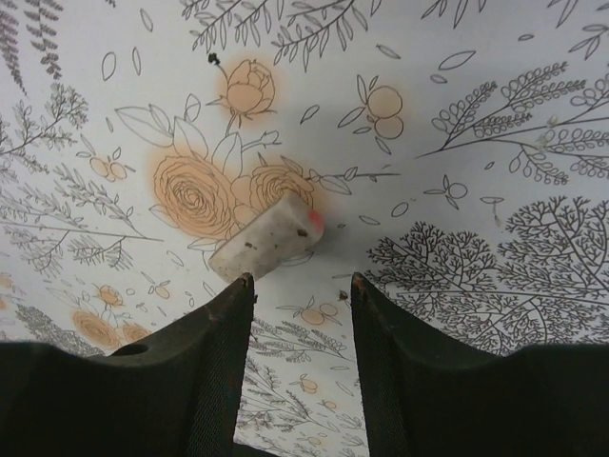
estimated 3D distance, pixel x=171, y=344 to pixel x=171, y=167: 0.094 metres.
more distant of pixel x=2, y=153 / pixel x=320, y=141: Pixel x=2, y=153.
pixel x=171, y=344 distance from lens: 0.079 metres.
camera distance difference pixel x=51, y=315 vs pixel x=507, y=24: 0.187 metres.
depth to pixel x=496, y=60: 0.096 metres.
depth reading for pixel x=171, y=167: 0.154 metres.
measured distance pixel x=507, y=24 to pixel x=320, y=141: 0.060 metres.
